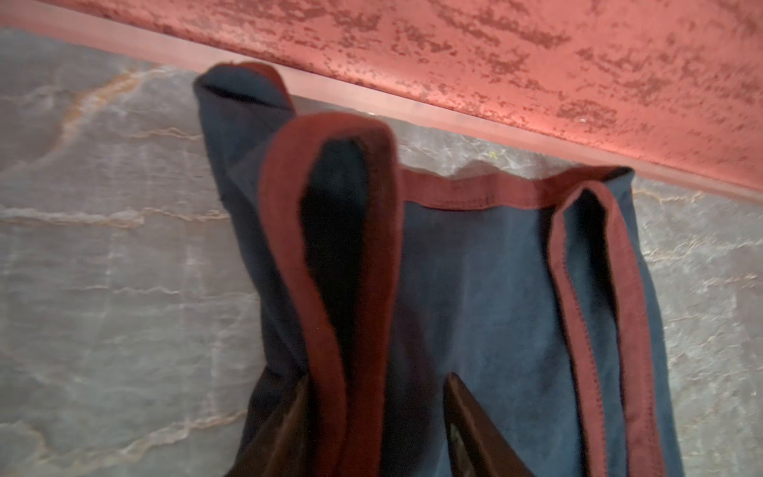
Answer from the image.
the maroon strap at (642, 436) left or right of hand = right
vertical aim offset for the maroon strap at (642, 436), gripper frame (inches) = 2.4 down
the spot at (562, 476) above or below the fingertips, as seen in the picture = below
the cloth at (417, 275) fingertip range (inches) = 1.8
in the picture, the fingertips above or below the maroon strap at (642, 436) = above
